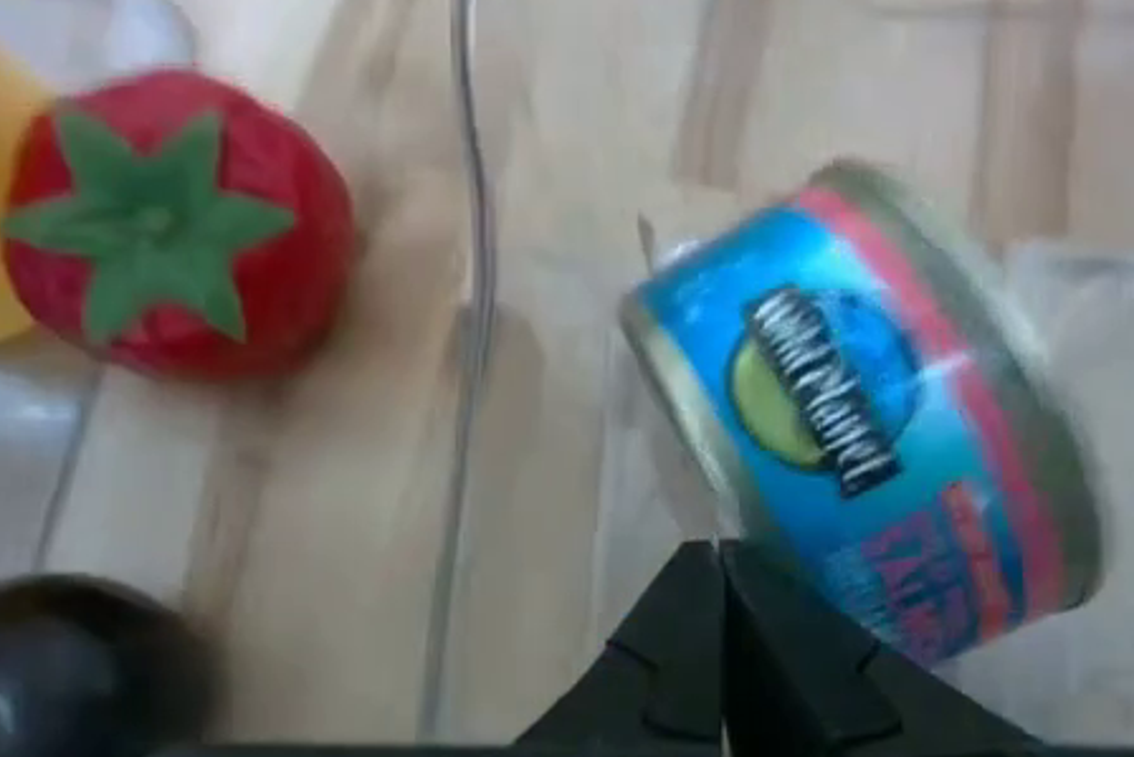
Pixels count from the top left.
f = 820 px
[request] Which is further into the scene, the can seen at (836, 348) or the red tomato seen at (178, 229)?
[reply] The red tomato
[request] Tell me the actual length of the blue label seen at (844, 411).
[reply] 2.7 in
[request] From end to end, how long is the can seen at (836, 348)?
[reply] 2.8 in
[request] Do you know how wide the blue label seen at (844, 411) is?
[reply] 1.3 in
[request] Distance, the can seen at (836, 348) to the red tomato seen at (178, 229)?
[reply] 4.9 in
